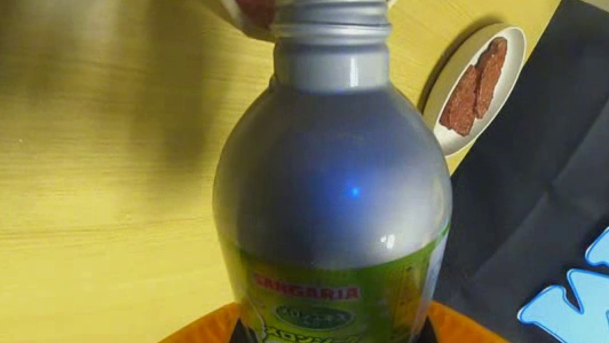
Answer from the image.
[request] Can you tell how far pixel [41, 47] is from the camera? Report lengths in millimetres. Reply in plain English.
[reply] In camera coordinates, pixel [41, 47] has a depth of 153 millimetres.
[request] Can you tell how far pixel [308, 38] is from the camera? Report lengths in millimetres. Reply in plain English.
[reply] In camera coordinates, pixel [308, 38] has a depth of 75 millimetres.
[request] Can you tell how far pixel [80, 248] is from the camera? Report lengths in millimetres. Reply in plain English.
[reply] In camera coordinates, pixel [80, 248] has a depth of 245 millimetres.
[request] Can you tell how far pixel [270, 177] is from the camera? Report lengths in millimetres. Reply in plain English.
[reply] In camera coordinates, pixel [270, 177] has a depth of 79 millimetres.
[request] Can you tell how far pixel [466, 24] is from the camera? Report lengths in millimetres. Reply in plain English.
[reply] In camera coordinates, pixel [466, 24] has a depth of 369 millimetres.
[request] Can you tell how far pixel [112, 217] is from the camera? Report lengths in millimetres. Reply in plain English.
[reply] In camera coordinates, pixel [112, 217] has a depth of 250 millimetres.
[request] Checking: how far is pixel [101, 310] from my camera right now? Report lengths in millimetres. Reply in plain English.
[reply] Pixel [101, 310] lies at roughly 293 millimetres from the camera.
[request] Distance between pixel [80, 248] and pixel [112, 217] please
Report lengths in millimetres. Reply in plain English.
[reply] As the crow flies, pixel [80, 248] to pixel [112, 217] is 42 millimetres.
